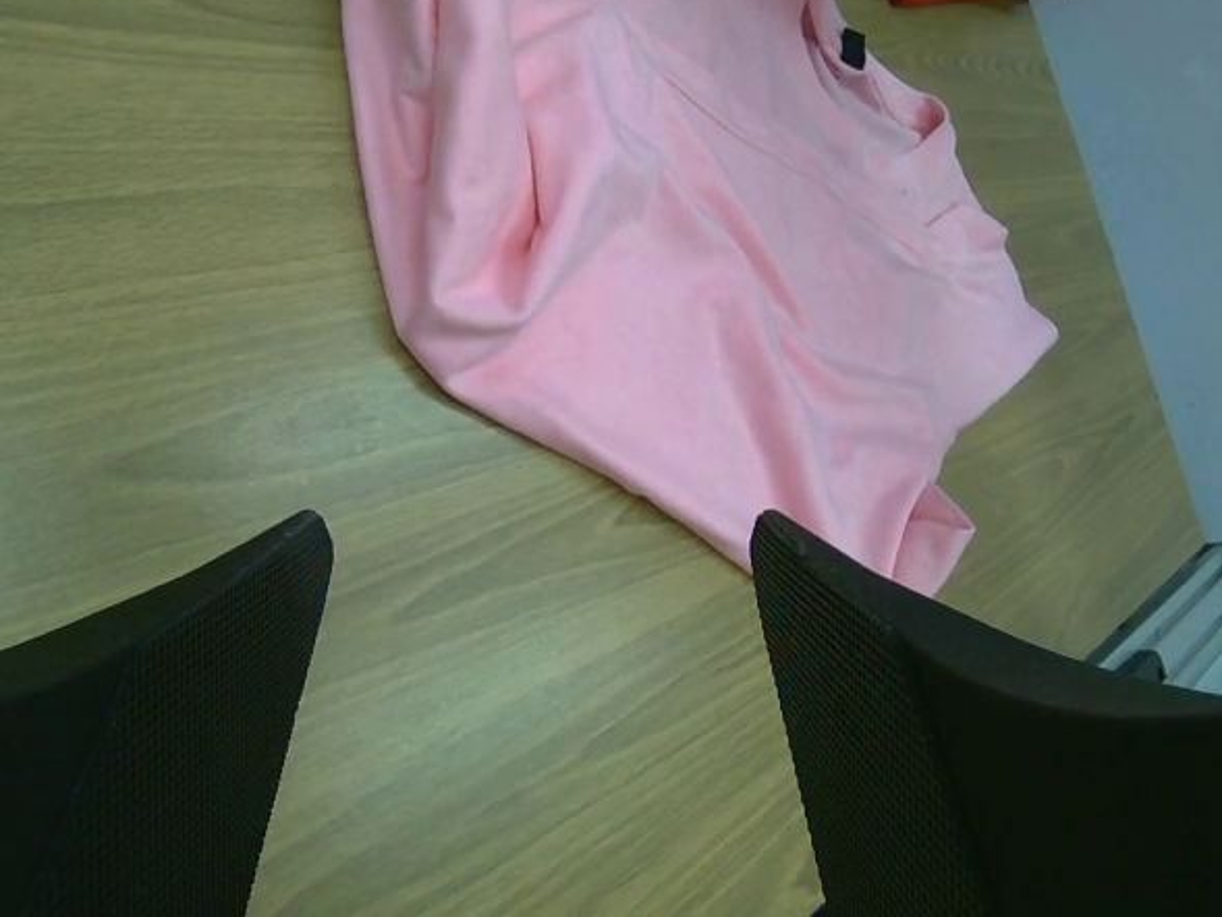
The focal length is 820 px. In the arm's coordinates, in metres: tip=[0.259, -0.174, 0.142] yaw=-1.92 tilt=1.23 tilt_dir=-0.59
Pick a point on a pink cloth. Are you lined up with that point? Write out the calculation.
Pink cloth: at (691, 247)
Where the gripper would land if lowered vertically: (318, 585)
Offset right in the picture ≈ 0.154 m
Offset up in the picture ≈ 0.157 m
Picture right, in the arm's axes = (cos(yaw), sin(yaw)) = (cos(-1.92), sin(-1.92)) = (-0.342, -0.940)
Picture up, in the arm's axes = (-sin(yaw), cos(yaw)) = (0.940, -0.342)
Move = offset right × picture right + offset up × picture up = 0.154 × (-0.342, -0.940) + 0.157 × (0.940, -0.342) = (0.095, -0.198) m
New position = tip + move = (0.259, -0.174) + (0.095, -0.198) = (0.354, -0.372) m
Length of the move = √(0.095² + (-0.198)²) = 0.220 m
Lined up (within 0.02 m)? 0.220 ≥ 0.02, so no
